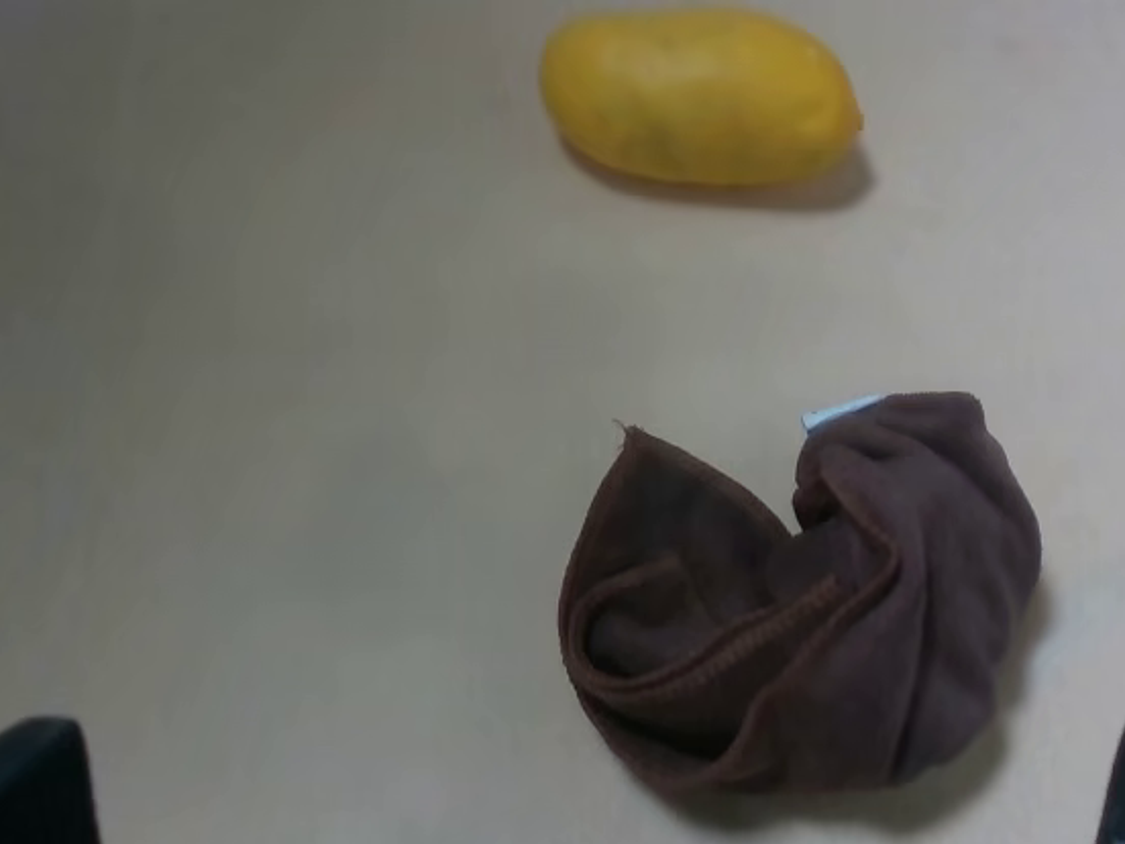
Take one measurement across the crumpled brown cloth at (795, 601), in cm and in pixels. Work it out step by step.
Physical size ≈ 13.9 cm
Opposite edges: (560, 630), (1037, 573)
Size in pixels = √((1037 - 560)² + (630 - 573)²) = 480 px
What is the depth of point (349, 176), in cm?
48.5
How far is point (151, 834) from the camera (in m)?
0.352
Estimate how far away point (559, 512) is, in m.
0.406
